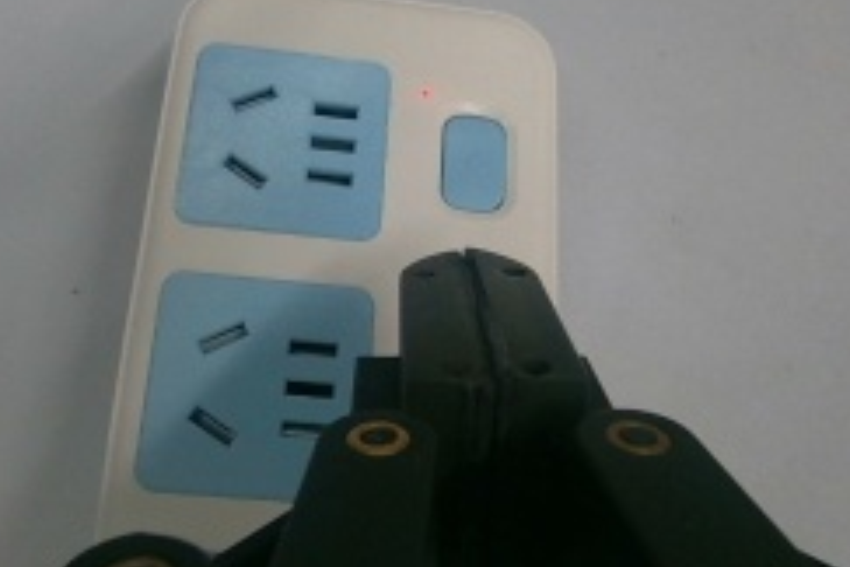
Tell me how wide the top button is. around 12 mm
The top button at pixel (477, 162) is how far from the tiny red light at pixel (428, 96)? around 15 mm
